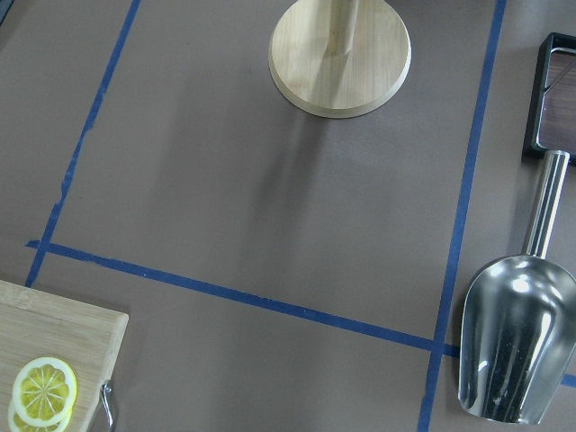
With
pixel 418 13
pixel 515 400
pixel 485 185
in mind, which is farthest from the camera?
pixel 418 13

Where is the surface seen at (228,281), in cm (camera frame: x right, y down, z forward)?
(-6.0, 6.5, 40.7)

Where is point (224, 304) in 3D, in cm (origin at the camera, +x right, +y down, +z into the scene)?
(-6.2, 8.7, 40.2)

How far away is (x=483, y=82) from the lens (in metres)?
0.436

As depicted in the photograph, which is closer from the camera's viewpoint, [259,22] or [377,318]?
[377,318]

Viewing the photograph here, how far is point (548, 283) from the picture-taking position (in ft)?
1.134

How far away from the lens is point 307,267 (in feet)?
1.330

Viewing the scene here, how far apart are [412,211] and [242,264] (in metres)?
0.176

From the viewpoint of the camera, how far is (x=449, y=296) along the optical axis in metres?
0.392

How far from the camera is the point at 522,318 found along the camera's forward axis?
1.151 feet

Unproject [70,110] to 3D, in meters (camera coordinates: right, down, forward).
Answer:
(-0.241, -0.115, 0.458)

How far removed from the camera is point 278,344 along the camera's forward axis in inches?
15.42

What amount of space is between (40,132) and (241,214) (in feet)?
0.797

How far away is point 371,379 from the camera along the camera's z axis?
1.247ft

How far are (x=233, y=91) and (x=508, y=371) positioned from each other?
0.375 metres

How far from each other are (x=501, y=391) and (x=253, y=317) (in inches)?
8.86

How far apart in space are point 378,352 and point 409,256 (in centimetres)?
9.5

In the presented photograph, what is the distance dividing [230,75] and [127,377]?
1.068 feet

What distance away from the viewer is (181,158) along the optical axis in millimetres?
438

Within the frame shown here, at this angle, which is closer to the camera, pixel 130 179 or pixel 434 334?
pixel 434 334

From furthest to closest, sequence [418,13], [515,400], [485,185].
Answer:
[418,13], [485,185], [515,400]

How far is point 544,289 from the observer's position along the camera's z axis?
347 millimetres
